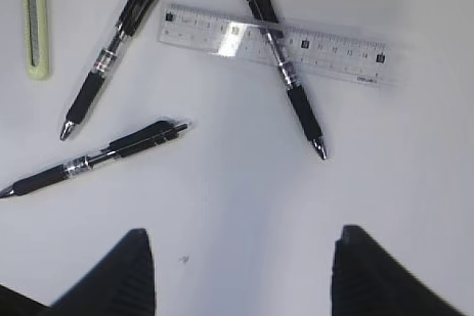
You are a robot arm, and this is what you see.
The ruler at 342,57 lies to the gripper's right.
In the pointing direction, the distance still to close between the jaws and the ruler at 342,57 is 0.226 m.
